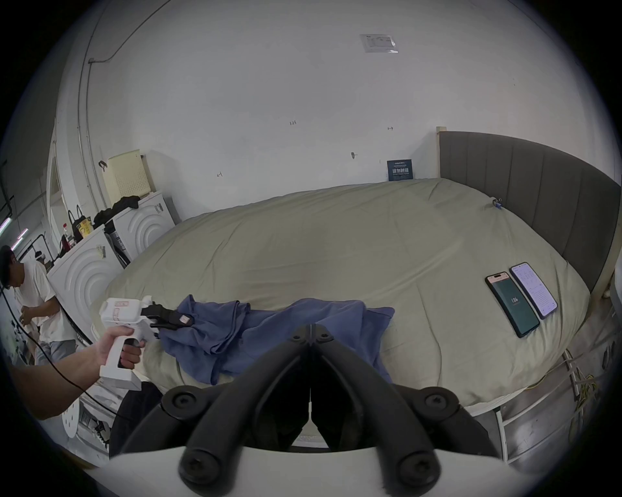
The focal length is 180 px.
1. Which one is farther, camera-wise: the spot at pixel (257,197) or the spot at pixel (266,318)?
the spot at pixel (257,197)
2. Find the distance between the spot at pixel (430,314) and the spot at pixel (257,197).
about 1304 mm
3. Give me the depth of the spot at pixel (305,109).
about 945 mm
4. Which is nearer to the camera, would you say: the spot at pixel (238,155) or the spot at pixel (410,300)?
the spot at pixel (410,300)
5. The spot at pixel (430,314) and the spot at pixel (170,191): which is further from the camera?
the spot at pixel (170,191)
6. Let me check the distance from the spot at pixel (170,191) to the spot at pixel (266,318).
about 1732 mm
